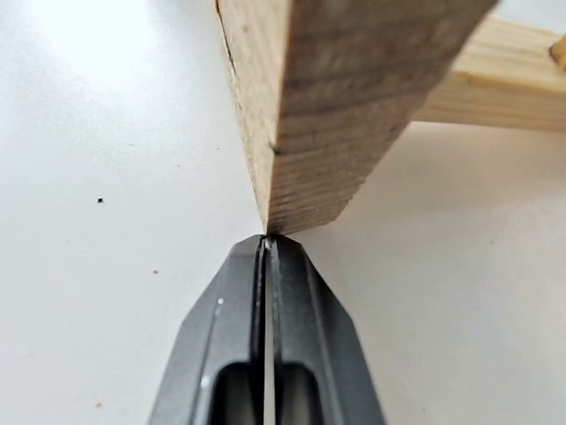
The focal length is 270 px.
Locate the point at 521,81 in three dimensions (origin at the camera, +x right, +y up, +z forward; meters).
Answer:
(0.079, 0.047, 0.085)

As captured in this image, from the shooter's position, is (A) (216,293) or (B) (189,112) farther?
(B) (189,112)

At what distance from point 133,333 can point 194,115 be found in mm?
91

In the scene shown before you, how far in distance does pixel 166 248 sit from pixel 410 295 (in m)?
0.089

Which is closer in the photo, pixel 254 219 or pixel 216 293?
pixel 216 293

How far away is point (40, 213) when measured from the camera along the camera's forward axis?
0.097 m

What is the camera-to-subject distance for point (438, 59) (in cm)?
4.3

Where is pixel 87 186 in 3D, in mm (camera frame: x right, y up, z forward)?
(-73, 16, 103)

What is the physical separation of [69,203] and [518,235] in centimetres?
17.9

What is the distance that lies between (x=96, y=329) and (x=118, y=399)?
21mm

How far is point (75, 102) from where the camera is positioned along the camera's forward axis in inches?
4.64

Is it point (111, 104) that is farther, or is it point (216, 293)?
point (111, 104)

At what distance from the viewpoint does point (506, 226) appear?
11.3 cm

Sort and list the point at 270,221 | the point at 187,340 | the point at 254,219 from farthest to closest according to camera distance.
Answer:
the point at 254,219, the point at 270,221, the point at 187,340

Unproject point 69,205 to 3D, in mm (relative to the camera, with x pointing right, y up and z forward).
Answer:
(-77, 8, 100)

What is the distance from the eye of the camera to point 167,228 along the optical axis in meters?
0.099

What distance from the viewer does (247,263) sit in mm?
75

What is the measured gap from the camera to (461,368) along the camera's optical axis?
0.289 ft

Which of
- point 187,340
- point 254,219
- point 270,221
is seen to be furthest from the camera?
point 254,219

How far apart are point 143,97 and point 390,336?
0.459 ft

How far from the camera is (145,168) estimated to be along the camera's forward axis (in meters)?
0.108

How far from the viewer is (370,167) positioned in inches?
2.69
